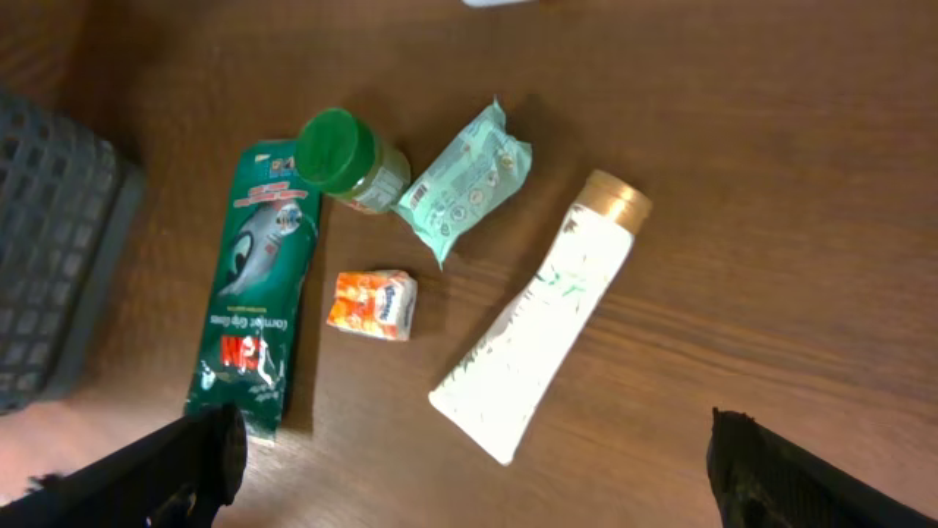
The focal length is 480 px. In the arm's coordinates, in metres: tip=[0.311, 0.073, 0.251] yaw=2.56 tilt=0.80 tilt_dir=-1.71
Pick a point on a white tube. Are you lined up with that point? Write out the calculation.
White tube: pixel (487, 396)
Spot straight below the gripper: (619, 409)
Gap right in the image ≈ -0.088 m
Gap up in the image ≈ 0.008 m
Image right, in the arm's axes = (cos(yaw), sin(yaw)) = (cos(2.56), sin(2.56)) = (-0.836, 0.549)
Image up, in the arm's axes = (-sin(yaw), cos(yaw)) = (-0.549, -0.836)
Move = gap right · image right + gap up · image up = -0.088 · (-0.836, 0.549) + 0.008 · (-0.549, -0.836) = (0.069, -0.055) m
Goal = tip + move = (0.311, 0.073) + (0.069, -0.055) = (0.380, 0.018) m
Distance to move = √(0.069² + (-0.055)²) = 0.088 m
Lined up (within 0.02 m)? 0.088 ≥ 0.02, so no
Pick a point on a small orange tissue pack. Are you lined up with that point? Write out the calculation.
Small orange tissue pack: pixel (375, 294)
Spot straight below the gripper: (619, 409)
Gap right in the image ≈ -0.187 m
Gap up in the image ≈ 0.091 m
Image right, in the arm's axes = (cos(yaw), sin(yaw)) = (cos(2.56), sin(2.56)) = (-0.836, 0.549)
Image up, in the arm's axes = (-sin(yaw), cos(yaw)) = (-0.549, -0.836)
Move = gap right · image right + gap up · image up = -0.187 · (-0.836, 0.549) + 0.091 · (-0.549, -0.836) = (0.106, -0.179) m
Goal = tip + move = (0.311, 0.073) + (0.106, -0.179) = (0.417, -0.106) m
Distance to move = √(0.106² + (-0.179)²) = 0.208 m
Lined up (within 0.02 m)? 0.208 ≥ 0.02, so no
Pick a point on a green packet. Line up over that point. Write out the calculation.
Green packet: pixel (477, 173)
Spot straight below the gripper: (619, 409)
Gap right in the image ≈ -0.091 m
Gap up in the image ≈ 0.178 m
Image right, in the arm's axes = (cos(yaw), sin(yaw)) = (cos(2.56), sin(2.56)) = (-0.836, 0.549)
Image up, in the arm's axes = (-sin(yaw), cos(yaw)) = (-0.549, -0.836)
Move = gap right · image right + gap up · image up = -0.091 · (-0.836, 0.549) + 0.178 · (-0.549, -0.836) = (-0.022, -0.199) m
Goal = tip + move = (0.311, 0.073) + (-0.022, -0.199) = (0.289, -0.126) m
Distance to move = √((-0.022)² + (-0.199)²) = 0.200 m
Lined up to begin with (within 0.02 m)? 0.200 ≥ 0.02, so no
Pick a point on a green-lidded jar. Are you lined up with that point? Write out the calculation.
Green-lidded jar: pixel (349, 163)
Spot straight below the gripper: (619, 409)
Gap right in the image ≈ -0.177 m
Gap up in the image ≈ 0.183 m
Image right, in the arm's axes = (cos(yaw), sin(yaw)) = (cos(2.56), sin(2.56)) = (-0.836, 0.549)
Image up, in the arm's axes = (-sin(yaw), cos(yaw)) = (-0.549, -0.836)
Move = gap right · image right + gap up · image up = -0.177 · (-0.836, 0.549) + 0.183 · (-0.549, -0.836) = (0.048, -0.250) m
Goal = tip + move = (0.311, 0.073) + (0.048, -0.250) = (0.359, -0.177) m
Distance to move = √(0.048² + (-0.250)²) = 0.255 m
Lined up (within 0.02 m)? 0.255 ≥ 0.02, so no
